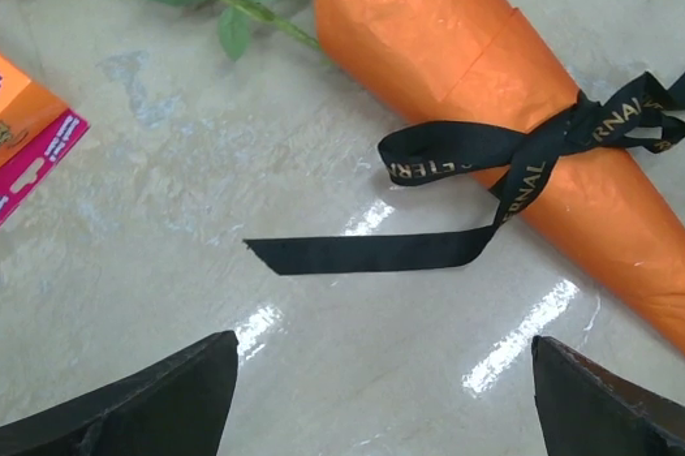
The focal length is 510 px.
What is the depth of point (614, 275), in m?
0.32
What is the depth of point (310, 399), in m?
0.33
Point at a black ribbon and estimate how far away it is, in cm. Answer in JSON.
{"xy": [433, 151], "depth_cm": 29.9}
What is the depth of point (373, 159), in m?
0.35
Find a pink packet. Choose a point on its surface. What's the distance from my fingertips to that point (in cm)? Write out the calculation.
Where the fingertips would meet: at (382, 344), depth ~ 14.8 cm
Pink packet: at (18, 177), depth ~ 32.2 cm
Forward = object depth - fingertip depth = 32.2 - 14.8 = 17.4 cm
Right of the fingertips ~ -24.3 cm
Down from the fingertips ~ -7.8 cm
Total distance = sqrt(forward**2 + right**2 + down**2) = sqrt(17.4**2 + (-24.3)**2 + (-7.8)**2) = 30.9 cm
